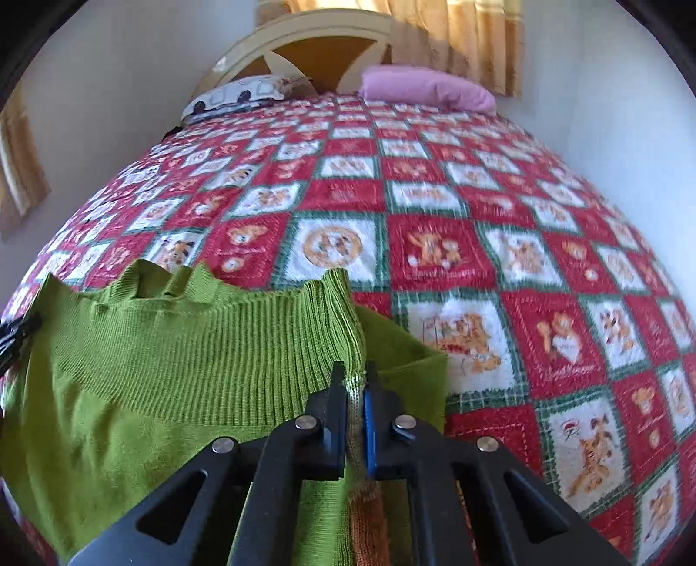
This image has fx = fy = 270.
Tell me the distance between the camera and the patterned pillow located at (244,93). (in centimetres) 86.6 cm
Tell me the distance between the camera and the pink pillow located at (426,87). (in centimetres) 72.6 cm
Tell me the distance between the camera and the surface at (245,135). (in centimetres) 55.8 cm
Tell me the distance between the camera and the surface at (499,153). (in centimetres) 44.0 cm
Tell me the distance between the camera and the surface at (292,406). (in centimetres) 12.1 cm
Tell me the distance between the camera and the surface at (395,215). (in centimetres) 25.8 cm
